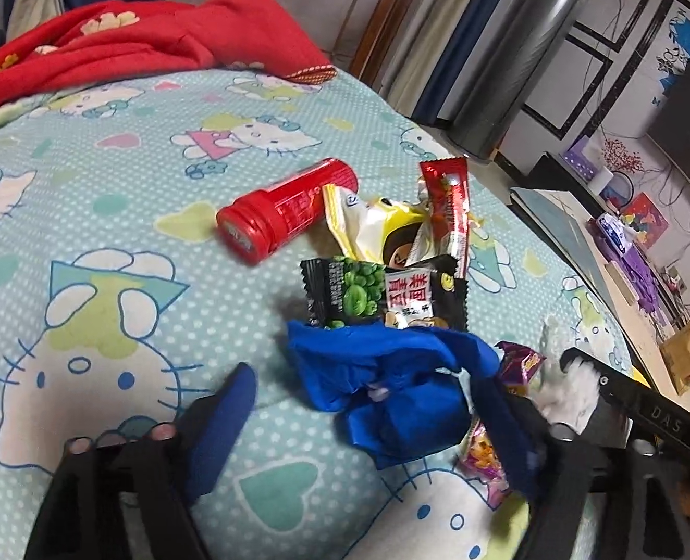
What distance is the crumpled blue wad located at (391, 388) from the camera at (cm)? approximately 10.7 cm
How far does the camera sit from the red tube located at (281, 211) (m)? approximately 0.155 m
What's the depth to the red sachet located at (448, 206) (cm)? approximately 16.9 cm
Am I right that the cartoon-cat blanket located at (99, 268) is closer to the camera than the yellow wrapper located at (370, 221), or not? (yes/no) yes
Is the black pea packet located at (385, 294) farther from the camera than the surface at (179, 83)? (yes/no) no
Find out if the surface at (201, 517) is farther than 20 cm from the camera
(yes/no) no
